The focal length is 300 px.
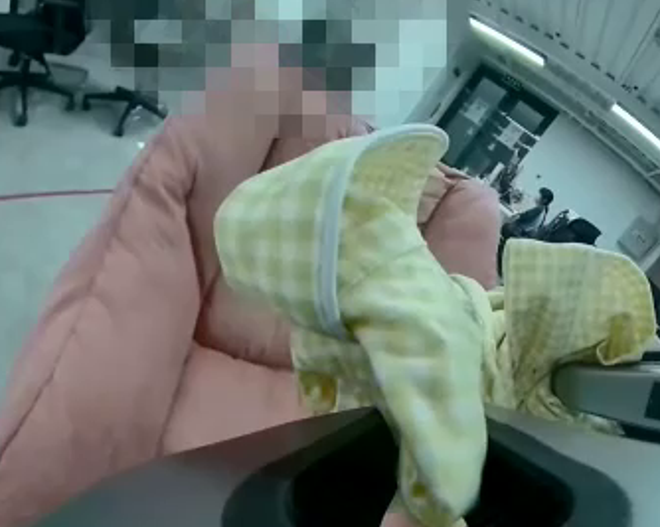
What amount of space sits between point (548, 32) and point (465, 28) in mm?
1249

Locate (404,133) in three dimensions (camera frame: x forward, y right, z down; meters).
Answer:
(0.097, 0.024, -0.046)

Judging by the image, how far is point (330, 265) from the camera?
0.091 meters

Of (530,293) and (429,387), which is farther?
(530,293)

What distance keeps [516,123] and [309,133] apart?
497.9 cm

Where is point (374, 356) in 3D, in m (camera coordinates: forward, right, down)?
(0.085, 0.012, 0.027)

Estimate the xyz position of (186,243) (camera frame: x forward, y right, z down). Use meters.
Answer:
(0.415, -0.197, -0.026)

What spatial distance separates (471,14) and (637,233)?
4.298 m

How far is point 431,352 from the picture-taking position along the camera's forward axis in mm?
79

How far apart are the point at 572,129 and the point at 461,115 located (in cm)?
189.3

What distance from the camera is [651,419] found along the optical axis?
75 mm

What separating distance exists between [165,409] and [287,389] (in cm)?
22.7

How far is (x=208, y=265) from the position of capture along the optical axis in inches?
18.93

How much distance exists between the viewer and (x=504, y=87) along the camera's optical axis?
12.780ft

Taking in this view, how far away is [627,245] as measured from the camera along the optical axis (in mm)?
3288

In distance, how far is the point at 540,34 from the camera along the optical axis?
258.8cm

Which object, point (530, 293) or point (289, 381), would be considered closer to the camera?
point (530, 293)

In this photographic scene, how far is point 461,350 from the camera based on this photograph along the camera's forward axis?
3.10 inches

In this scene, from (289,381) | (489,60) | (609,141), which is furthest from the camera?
(489,60)

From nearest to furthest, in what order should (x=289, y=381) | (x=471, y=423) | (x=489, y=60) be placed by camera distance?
(x=471, y=423)
(x=289, y=381)
(x=489, y=60)

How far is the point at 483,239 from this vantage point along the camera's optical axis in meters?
0.560

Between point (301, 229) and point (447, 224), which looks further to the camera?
point (447, 224)

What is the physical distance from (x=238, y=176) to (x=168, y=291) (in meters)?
0.202
